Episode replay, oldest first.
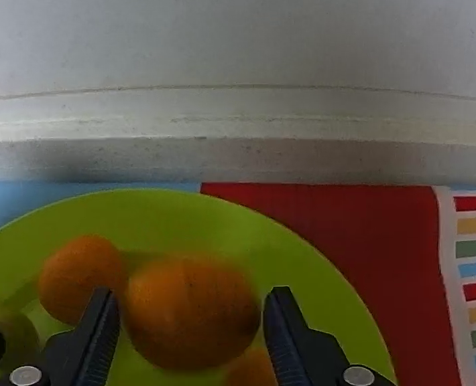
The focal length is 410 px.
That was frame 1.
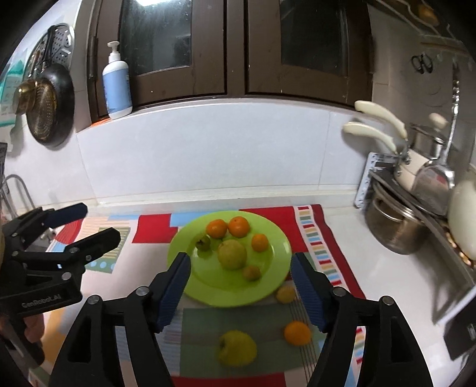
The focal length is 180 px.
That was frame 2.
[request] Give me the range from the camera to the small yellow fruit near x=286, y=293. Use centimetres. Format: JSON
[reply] {"result_cm": 23.9}
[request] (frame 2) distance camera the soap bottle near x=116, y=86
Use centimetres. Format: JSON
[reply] {"result_cm": 25.5}
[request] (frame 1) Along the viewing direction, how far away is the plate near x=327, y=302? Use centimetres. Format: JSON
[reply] {"result_cm": 16.8}
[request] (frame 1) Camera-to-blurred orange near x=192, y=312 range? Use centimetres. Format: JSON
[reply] {"result_cm": 10.4}
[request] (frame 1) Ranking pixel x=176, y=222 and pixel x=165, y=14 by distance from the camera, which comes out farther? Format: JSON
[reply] {"result": "pixel x=176, y=222"}
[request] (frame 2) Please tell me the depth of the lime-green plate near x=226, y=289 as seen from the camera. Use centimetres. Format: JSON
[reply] {"result_cm": 25.8}
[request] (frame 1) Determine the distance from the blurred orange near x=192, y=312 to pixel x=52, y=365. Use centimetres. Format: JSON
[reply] {"result_cm": 3.9}
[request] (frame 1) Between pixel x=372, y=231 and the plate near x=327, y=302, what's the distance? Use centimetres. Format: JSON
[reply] {"result_cm": 5.2}
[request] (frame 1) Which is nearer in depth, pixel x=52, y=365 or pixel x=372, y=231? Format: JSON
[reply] {"result": "pixel x=52, y=365"}
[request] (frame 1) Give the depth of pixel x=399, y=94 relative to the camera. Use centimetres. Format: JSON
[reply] {"result_cm": 20.0}
